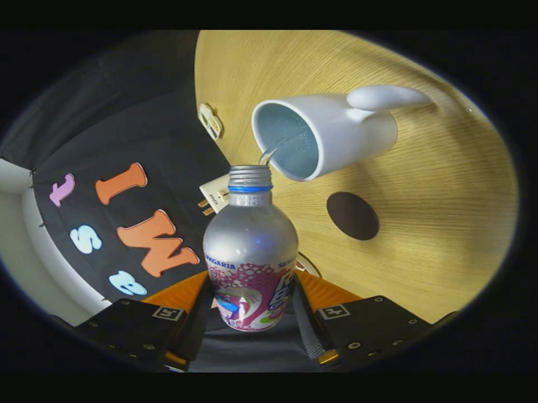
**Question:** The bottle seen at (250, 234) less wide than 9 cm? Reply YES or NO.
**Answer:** YES

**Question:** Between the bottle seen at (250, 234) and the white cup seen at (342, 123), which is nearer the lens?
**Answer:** the white cup

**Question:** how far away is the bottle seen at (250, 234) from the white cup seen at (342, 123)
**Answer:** roughly 8 cm

